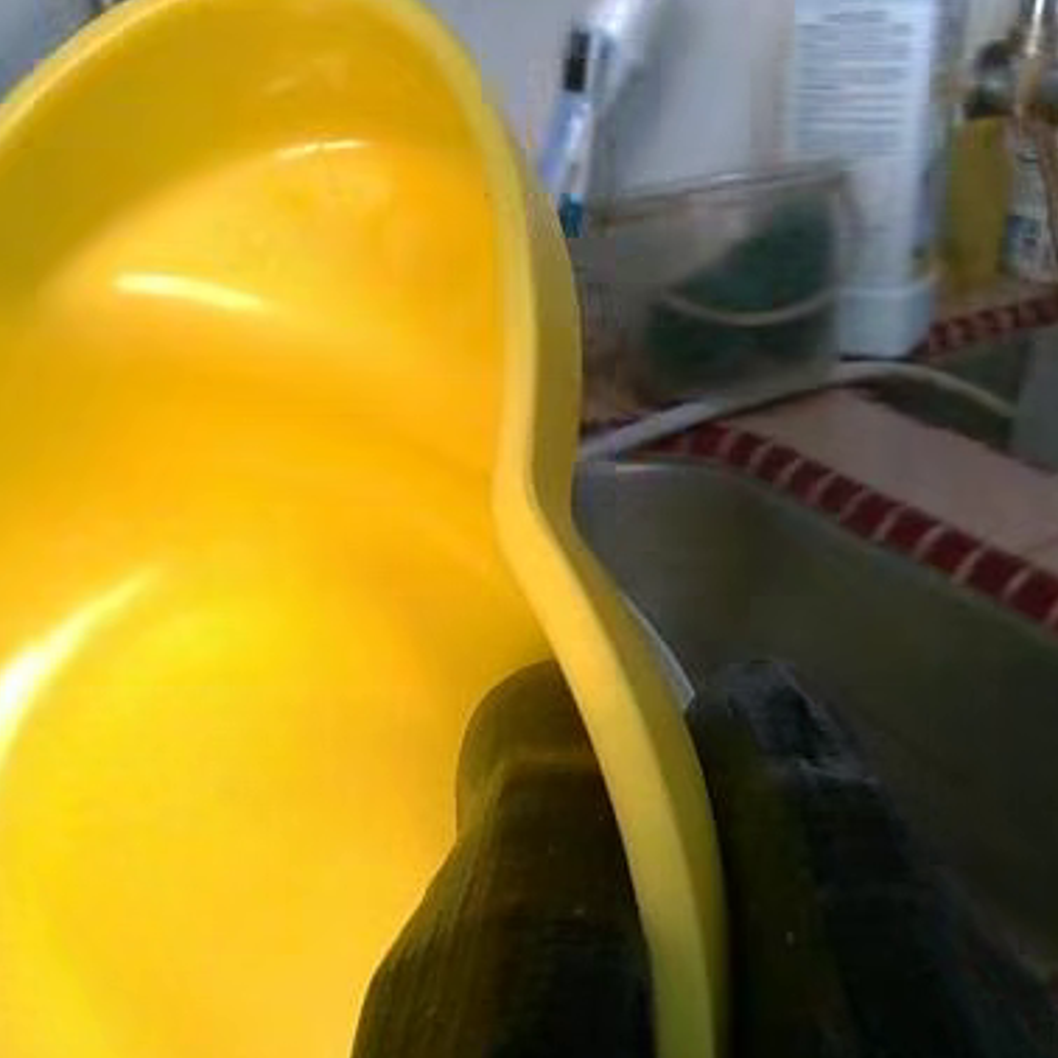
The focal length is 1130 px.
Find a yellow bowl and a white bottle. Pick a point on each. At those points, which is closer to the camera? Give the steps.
Yellow bowl: at (127, 513), depth ≈ 13.6 cm
White bottle: at (880, 32), depth ≈ 49.3 cm
Depths: 13.6 < 49.3
Closer to the camera: yellow bowl
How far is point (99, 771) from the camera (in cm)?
13.9
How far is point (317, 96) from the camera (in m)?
0.10
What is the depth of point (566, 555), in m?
0.07
